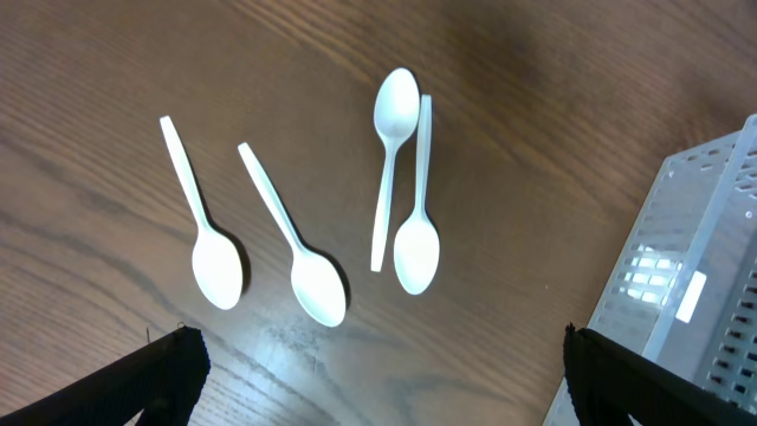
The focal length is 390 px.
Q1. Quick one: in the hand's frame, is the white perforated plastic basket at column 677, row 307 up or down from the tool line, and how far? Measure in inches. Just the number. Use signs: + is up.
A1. -3.5

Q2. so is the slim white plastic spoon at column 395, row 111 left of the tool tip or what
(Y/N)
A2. N.

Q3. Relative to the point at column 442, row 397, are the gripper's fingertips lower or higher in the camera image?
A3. Higher.

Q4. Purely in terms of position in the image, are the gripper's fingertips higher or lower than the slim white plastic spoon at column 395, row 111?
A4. Lower.

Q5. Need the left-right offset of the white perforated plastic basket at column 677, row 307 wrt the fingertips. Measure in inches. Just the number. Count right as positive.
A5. +7.5

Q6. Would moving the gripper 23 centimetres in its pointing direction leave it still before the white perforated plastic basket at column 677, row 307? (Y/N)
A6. N.

